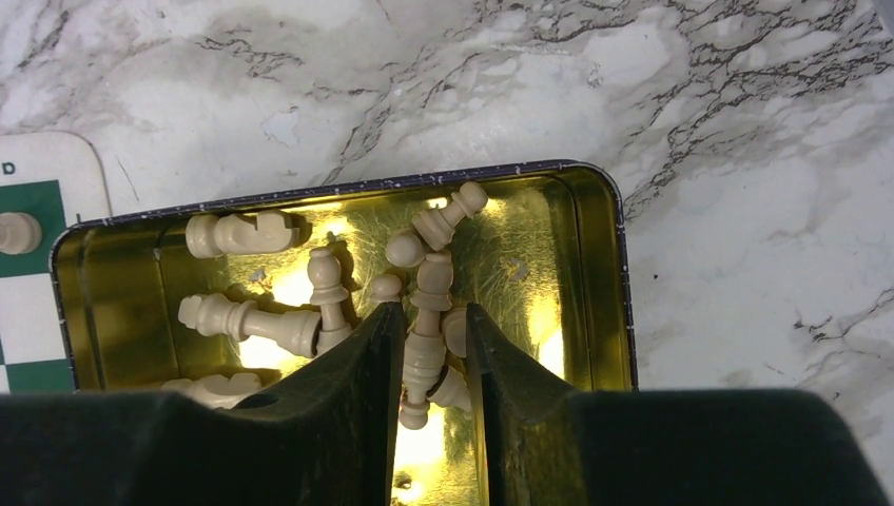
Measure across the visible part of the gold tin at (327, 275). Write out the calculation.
Physical size ≈ 17.0 cm
Edges: (53, 275), (626, 275)
Apparent size = 626 - 53 = 573 px
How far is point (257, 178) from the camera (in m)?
0.18
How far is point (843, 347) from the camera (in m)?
0.19
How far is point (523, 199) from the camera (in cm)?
18.0
